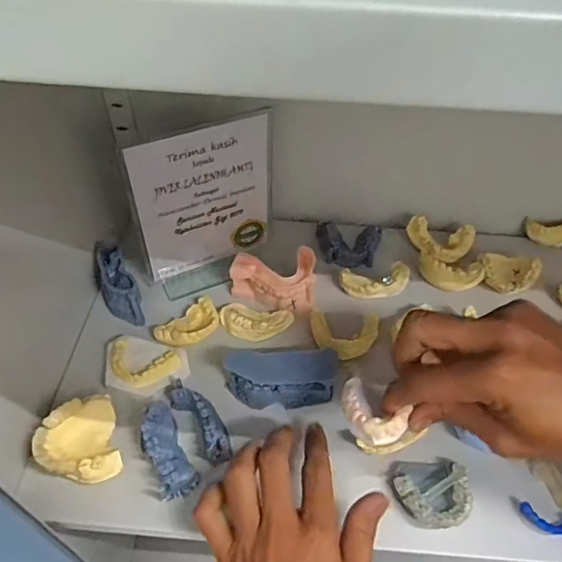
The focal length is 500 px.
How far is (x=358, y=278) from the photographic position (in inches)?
20.33

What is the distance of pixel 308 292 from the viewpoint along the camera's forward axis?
508mm

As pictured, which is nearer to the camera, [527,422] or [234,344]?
[527,422]

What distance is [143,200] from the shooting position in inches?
17.32

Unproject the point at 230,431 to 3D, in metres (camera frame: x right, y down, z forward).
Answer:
(-0.044, 0.130, 0.434)

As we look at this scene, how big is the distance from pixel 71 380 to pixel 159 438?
0.369ft

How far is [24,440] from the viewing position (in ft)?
1.239

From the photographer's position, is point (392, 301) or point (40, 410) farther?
point (392, 301)

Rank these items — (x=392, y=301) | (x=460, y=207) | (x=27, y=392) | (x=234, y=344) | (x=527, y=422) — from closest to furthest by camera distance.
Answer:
(x=527, y=422)
(x=27, y=392)
(x=234, y=344)
(x=392, y=301)
(x=460, y=207)

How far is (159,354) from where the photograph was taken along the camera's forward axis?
1.503 feet

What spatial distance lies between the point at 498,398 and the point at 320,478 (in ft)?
0.462

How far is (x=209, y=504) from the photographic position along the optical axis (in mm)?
350

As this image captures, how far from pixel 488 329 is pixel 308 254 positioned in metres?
0.234

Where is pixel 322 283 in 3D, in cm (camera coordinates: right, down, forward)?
(4.5, 0.2, 54.1)

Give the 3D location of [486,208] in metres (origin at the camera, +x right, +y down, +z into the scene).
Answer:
(0.322, -0.114, 0.786)

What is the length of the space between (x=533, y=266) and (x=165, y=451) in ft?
1.317

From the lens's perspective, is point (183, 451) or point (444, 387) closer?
point (444, 387)

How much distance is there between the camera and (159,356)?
456 millimetres

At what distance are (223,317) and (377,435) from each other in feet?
0.681

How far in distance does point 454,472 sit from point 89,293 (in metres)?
0.361

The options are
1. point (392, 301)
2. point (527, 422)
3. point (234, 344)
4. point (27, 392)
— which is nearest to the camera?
point (527, 422)

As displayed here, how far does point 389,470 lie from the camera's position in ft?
1.323

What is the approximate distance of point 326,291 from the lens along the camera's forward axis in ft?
1.758
